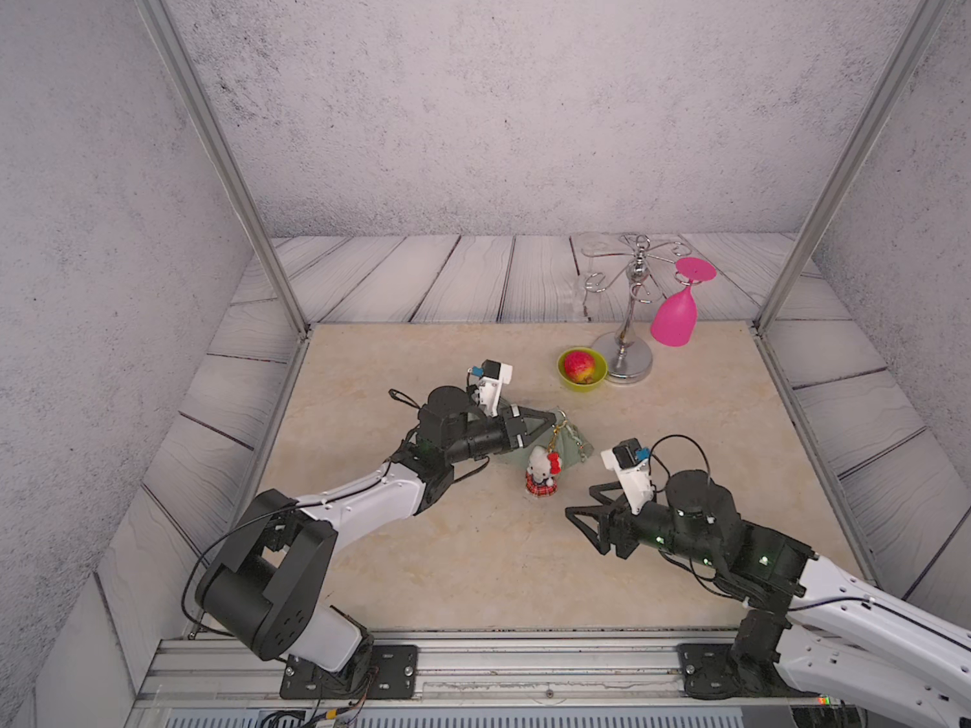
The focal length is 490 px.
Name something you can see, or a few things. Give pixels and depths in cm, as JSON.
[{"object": "pink wine glass", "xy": [673, 322], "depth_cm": 99.1}, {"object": "red apple", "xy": [579, 365], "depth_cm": 107.7}, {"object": "silver glass rack stand", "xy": [624, 356], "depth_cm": 114.6}, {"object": "green bowl", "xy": [582, 370], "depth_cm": 106.8}]
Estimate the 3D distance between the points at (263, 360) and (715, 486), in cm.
95.5
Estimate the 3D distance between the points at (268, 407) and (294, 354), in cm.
16.8
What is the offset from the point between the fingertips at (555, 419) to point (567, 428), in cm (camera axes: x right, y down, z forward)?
2.1, 1.8, 1.6
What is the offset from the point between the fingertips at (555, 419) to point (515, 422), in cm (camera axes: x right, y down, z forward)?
-6.5, 0.0, -4.3
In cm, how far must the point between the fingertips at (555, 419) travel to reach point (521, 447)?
8.4
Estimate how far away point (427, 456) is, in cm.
67.7
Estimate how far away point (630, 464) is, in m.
0.631
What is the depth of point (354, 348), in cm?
120.0
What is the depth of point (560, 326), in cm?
125.1
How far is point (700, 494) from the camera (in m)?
0.552
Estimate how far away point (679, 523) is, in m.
0.574
